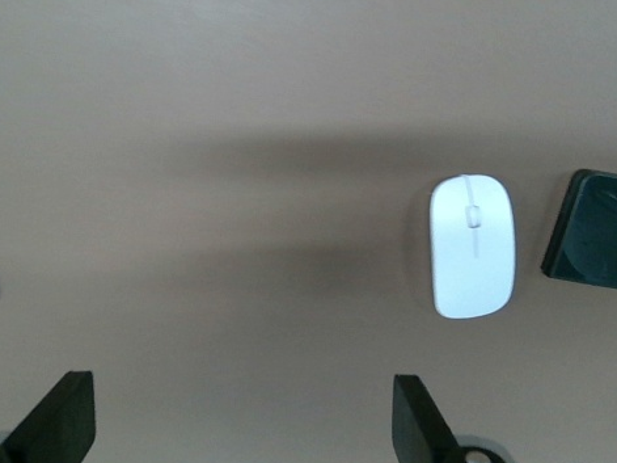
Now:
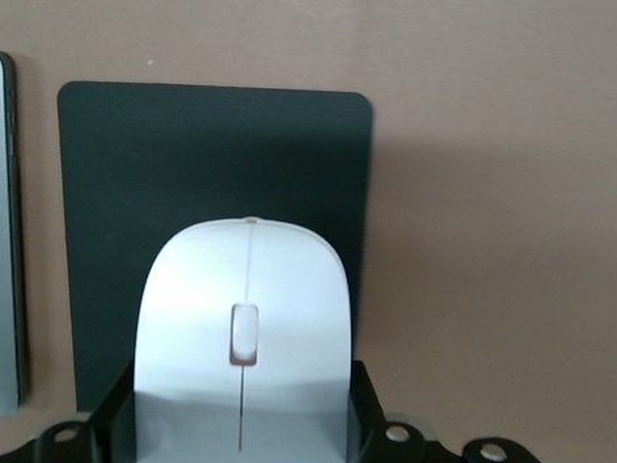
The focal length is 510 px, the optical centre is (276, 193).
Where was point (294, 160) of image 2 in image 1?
out of view
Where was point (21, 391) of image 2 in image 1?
out of view
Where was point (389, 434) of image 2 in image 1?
on the gripper
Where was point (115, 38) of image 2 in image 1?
out of view
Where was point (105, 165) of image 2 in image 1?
out of view
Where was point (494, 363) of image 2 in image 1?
[78, 207]
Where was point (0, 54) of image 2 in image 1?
out of view
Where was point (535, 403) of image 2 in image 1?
[116, 232]
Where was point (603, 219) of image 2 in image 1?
[112, 89]
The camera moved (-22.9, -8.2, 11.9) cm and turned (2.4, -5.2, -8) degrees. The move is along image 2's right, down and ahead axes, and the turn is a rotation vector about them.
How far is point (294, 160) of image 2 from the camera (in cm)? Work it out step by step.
Same point in image 1: out of view, so can't triangulate
Depth ≈ 25.1 cm
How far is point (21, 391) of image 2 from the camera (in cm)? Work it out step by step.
Same point in image 1: out of view, so can't triangulate
Depth ≈ 29.8 cm
